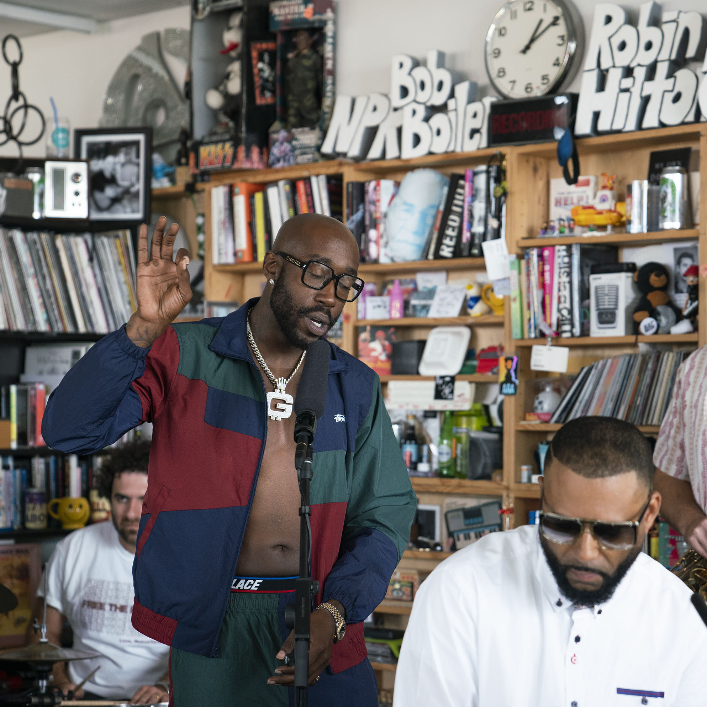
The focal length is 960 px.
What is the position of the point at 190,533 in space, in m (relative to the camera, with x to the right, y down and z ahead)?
(-0.31, 0.34, 1.83)

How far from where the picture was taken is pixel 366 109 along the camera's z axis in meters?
3.99

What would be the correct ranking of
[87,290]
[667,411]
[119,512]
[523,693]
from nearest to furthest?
[523,693] → [667,411] → [119,512] → [87,290]

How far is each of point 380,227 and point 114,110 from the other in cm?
175

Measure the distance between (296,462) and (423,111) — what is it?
2.71 metres

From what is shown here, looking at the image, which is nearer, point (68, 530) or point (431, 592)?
point (431, 592)

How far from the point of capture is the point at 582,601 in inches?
63.9

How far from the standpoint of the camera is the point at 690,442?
99.5 inches

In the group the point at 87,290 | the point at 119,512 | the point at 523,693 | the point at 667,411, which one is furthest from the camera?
the point at 87,290

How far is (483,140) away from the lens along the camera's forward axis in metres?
3.75

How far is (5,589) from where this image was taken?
283cm

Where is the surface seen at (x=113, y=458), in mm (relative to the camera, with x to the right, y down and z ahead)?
(-851, 372, 3389)

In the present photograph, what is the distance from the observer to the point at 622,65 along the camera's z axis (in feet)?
11.2

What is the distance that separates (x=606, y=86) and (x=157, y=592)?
2.50 meters

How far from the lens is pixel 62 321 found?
395 cm

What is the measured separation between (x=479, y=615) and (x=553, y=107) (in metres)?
2.34

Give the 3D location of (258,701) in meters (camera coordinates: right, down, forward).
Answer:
(-0.18, 0.67, 1.85)

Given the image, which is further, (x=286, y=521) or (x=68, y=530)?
(x=68, y=530)

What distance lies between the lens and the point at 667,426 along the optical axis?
2.65m

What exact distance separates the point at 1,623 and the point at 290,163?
2203 millimetres

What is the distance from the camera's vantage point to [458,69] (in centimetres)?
396

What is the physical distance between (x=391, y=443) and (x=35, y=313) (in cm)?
227

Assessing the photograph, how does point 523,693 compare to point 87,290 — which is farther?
point 87,290
